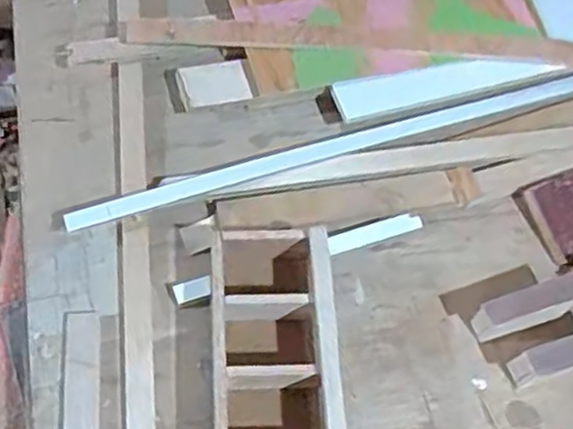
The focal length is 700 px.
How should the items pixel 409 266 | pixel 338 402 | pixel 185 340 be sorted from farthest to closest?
pixel 409 266 > pixel 185 340 > pixel 338 402

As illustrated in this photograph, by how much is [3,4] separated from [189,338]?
1.028 metres

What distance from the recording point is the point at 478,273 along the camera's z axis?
0.791 meters

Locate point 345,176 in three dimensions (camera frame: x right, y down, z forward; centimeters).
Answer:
(6.5, -4.2, 79.2)

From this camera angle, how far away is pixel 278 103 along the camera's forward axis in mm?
828

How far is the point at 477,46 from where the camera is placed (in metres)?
0.872

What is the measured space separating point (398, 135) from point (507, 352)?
264 mm

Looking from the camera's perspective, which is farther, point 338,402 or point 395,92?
point 395,92

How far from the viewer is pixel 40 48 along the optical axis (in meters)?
0.850

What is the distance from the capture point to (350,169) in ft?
2.609

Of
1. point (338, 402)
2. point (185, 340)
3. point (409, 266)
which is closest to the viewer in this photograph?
point (338, 402)

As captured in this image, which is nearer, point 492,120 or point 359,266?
point 359,266

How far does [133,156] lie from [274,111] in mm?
174

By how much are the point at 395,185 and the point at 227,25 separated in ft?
0.885

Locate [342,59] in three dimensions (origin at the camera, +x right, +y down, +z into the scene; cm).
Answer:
(6.4, -18.0, 82.7)

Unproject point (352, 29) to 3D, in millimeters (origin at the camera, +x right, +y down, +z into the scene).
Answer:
(76, -216, 833)

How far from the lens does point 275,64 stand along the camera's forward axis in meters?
0.820

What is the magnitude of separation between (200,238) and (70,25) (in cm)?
34.9

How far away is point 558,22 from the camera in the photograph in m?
0.914

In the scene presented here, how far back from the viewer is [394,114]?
2.720 feet

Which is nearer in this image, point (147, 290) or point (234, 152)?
point (147, 290)

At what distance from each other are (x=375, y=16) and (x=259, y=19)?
138mm

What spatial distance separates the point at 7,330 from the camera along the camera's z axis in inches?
30.04
